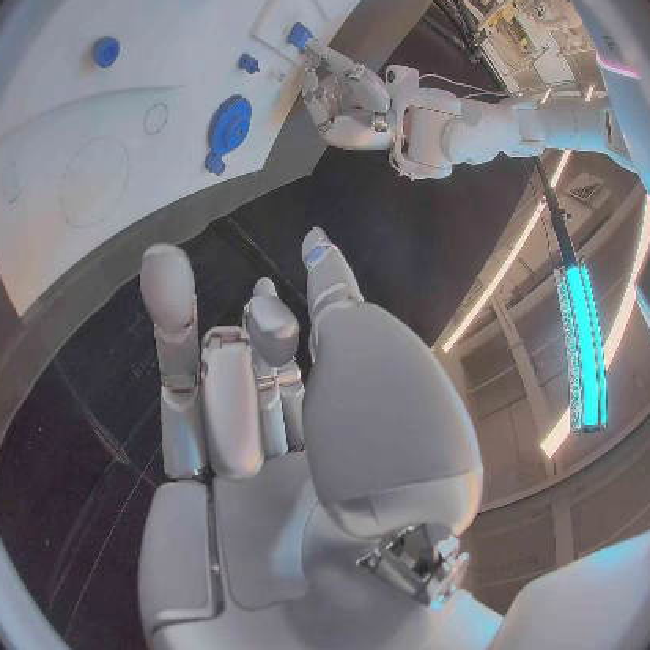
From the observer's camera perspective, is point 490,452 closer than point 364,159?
No

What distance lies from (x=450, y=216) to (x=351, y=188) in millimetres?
451

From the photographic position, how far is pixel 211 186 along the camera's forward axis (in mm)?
256

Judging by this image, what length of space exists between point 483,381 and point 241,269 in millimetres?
2795

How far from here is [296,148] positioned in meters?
0.448

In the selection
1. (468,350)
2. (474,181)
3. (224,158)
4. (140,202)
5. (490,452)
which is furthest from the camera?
(468,350)

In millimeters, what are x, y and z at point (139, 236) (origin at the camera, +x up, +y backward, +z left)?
(79, -175, 207)

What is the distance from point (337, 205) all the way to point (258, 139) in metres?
0.571

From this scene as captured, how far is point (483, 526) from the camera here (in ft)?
3.642

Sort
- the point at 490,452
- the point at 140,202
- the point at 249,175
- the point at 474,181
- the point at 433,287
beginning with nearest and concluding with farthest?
the point at 140,202, the point at 249,175, the point at 474,181, the point at 433,287, the point at 490,452

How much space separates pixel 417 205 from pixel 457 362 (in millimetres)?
2271

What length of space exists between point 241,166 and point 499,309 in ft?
9.954

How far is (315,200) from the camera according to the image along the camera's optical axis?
799 mm

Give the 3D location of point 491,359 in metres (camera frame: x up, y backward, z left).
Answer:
(-0.357, -2.221, -2.135)

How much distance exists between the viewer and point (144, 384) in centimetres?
51.4

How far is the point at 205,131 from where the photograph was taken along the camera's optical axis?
0.569 feet

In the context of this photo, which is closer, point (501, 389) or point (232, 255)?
point (232, 255)

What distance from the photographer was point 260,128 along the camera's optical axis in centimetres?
26.1

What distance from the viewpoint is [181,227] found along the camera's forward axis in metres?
0.246

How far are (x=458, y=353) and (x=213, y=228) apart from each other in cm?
303.1

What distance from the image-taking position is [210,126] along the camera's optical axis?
0.174 m

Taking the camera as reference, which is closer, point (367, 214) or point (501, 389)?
point (367, 214)

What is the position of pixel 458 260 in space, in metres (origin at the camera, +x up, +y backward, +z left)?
(0.252, -0.903, -0.654)
